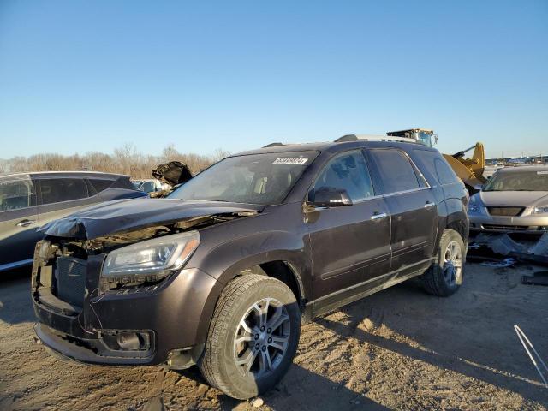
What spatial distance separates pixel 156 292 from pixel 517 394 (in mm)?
2501

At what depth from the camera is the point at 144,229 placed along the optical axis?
8.41 feet

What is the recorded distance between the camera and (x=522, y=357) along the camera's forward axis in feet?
10.7

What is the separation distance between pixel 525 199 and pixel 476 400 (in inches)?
243

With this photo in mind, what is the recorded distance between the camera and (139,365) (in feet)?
7.84

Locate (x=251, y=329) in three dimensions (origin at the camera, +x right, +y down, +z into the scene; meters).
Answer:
(-0.16, 0.85, 2.76)

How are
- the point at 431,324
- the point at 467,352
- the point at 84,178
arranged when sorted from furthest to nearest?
the point at 84,178 > the point at 431,324 > the point at 467,352

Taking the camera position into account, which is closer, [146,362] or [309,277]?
[146,362]

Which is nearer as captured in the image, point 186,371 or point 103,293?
point 103,293

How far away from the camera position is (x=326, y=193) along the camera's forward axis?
10.4ft

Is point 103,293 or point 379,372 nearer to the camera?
point 103,293

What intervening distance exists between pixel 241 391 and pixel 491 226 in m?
6.66

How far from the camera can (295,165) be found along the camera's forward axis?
360 cm

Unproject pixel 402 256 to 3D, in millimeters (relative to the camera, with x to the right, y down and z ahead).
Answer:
(1306, 516, 4070)

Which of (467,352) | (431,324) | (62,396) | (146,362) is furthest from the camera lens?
(431,324)

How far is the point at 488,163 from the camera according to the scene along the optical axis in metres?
63.4

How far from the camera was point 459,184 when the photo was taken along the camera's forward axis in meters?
5.32

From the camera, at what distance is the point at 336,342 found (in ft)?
12.1

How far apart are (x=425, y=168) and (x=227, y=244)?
10.1 feet

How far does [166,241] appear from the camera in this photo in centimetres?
250

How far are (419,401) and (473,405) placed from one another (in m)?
0.33

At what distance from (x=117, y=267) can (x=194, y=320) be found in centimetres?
57

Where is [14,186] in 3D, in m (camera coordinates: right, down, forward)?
(-4.20, -0.31, 6.51)
